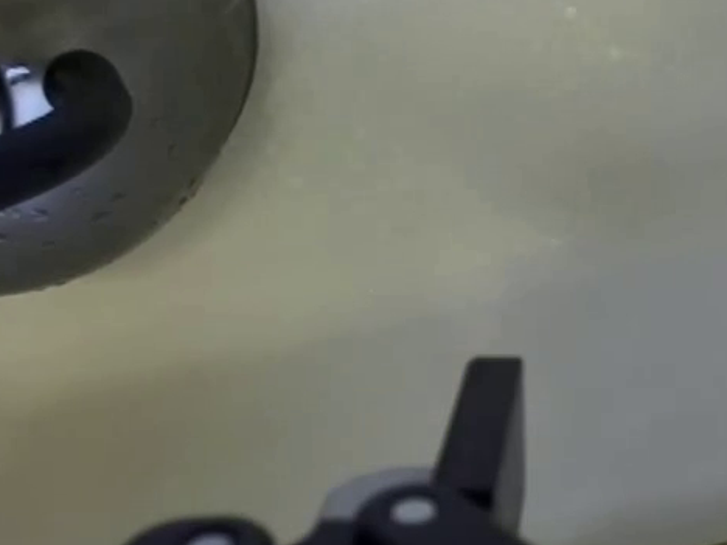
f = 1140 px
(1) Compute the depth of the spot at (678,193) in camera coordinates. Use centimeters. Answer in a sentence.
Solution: Relative to the camera, the spot at (678,193) sits at a depth of 50.1 cm.
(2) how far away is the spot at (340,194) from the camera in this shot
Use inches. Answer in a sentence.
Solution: From where the picture was taken, the spot at (340,194) is about 20.5 in away.
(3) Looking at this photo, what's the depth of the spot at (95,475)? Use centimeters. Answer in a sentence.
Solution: The distance from the camera to the spot at (95,475) is 51.6 cm.
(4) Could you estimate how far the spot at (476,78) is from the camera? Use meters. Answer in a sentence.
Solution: The spot at (476,78) has a depth from the camera of 0.493 m.
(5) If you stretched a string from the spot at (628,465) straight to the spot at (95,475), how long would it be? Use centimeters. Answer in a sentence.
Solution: The real-world distance between the spot at (628,465) and the spot at (95,475) is approximately 22.9 cm.
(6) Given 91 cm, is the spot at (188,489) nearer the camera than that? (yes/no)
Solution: Yes
